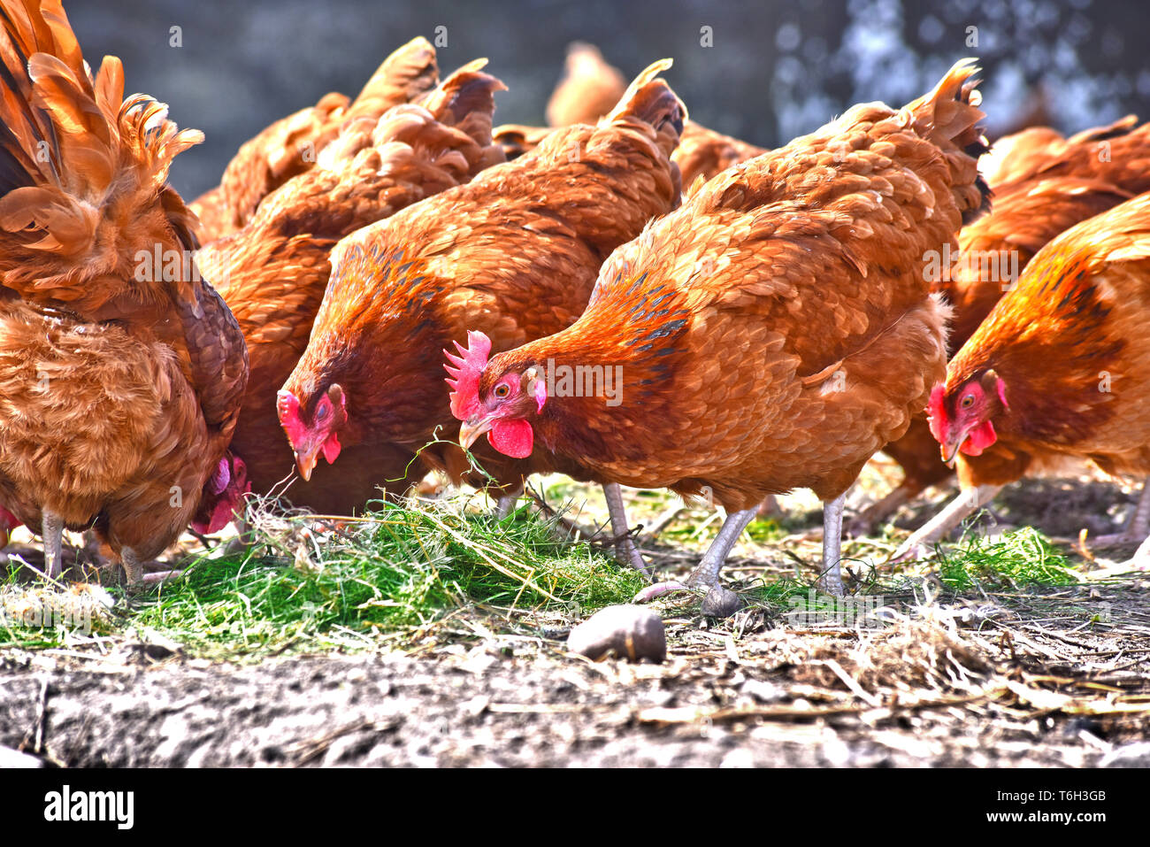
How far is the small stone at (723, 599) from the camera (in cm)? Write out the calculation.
Opposite edges: (701, 604), (742, 604)
Physical span ~ 12.0 cm
Span in pixels = 742 - 701 = 41 px
Focal length ~ 930 px
Depth = focal length * physical span / span in pixels = 930 * 12.0 / 41 = 272.2 cm
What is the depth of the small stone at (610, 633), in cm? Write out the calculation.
Opposite edges: (568, 636), (666, 641)
Physical span ~ 24.3 cm
Span in pixels = sqrt((666 - 568)**2 + (641 - 636)**2) = 98 px
Depth = focal length * physical span / span in pixels = 930 * 24.3 / 98 = 230.6 cm
